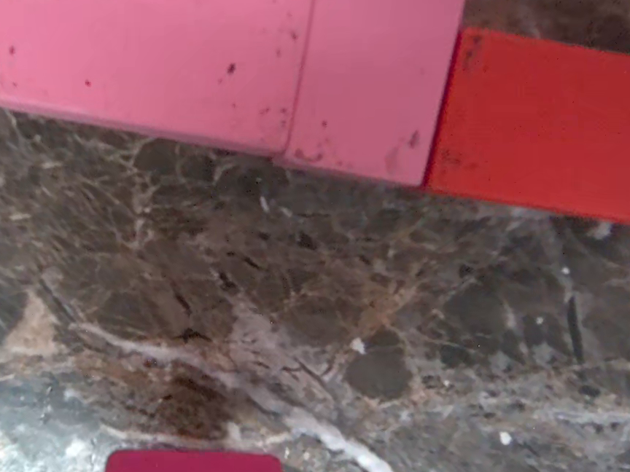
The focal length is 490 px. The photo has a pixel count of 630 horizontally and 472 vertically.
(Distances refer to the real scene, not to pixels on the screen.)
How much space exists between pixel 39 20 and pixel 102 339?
0.065m

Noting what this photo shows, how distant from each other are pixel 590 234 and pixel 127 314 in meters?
0.113

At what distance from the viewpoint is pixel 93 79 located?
0.297 ft

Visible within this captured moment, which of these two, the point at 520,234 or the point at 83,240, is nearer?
the point at 83,240

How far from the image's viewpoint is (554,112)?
0.119 metres

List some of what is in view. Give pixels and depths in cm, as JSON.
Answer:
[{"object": "lighter pink block", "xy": [389, 6], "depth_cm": 10.8}, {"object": "red block", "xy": [578, 129], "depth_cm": 12.1}]

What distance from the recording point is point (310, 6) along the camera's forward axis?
0.103 m

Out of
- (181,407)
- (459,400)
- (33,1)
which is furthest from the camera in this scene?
(459,400)

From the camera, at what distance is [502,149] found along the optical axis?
0.117 m

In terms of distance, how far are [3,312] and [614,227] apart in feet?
0.486

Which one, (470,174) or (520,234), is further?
(520,234)

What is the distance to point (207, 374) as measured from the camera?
0.116 metres

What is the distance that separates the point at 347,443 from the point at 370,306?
34 mm

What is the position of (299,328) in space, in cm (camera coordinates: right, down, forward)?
(-0.5, 2.1, 12.2)

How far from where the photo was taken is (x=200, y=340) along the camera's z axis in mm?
115

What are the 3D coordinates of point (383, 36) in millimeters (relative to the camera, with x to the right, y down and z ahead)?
(12, -36, 108)

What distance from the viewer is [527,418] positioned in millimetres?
142

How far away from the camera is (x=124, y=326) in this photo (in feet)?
0.358
